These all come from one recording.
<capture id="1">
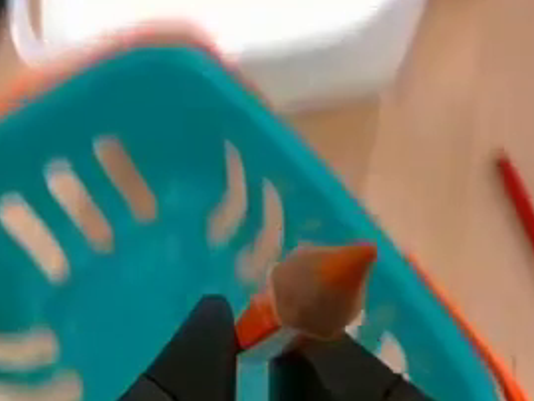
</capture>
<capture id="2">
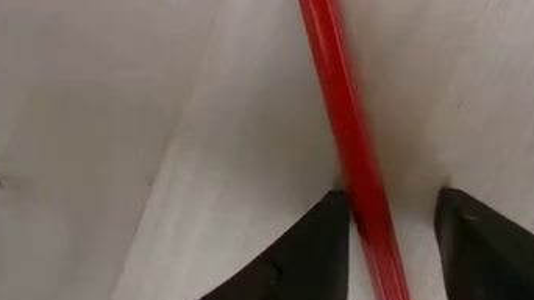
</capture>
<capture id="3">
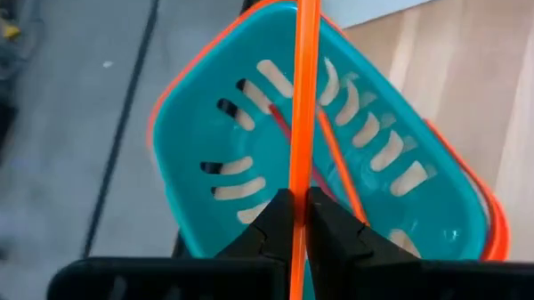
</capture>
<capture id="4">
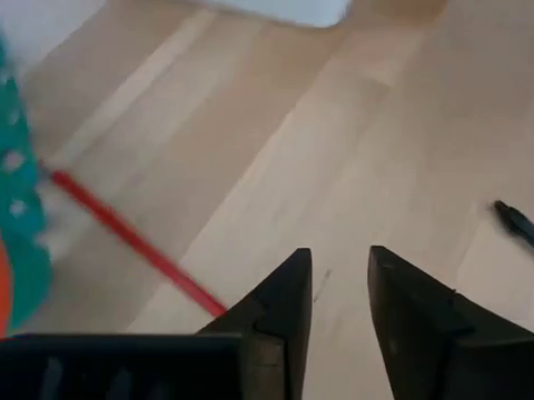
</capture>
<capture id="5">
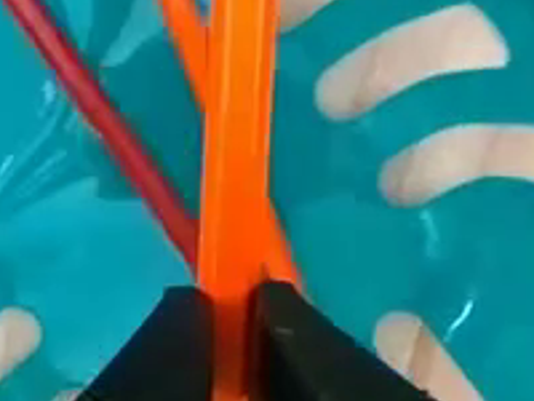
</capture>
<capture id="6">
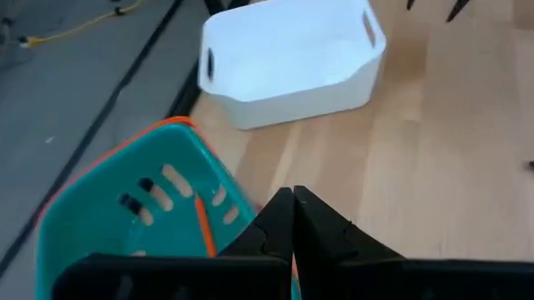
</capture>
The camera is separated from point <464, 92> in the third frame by 229 millimeters.
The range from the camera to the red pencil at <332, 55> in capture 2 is 89 millimeters.
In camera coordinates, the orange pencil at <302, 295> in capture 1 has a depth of 70 millimeters.
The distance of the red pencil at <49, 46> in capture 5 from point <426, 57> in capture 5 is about 89 millimeters.
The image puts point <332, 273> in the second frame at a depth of 74 millimeters.
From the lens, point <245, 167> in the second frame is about 102 millimeters away.
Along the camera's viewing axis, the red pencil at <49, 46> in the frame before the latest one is 200 millimeters out.
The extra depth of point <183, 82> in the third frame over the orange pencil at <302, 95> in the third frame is 140 millimeters.
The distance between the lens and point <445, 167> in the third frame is 141 millimeters.
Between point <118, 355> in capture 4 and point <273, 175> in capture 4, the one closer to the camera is point <118, 355> in capture 4.
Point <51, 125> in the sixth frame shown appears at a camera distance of 1770 millimeters.
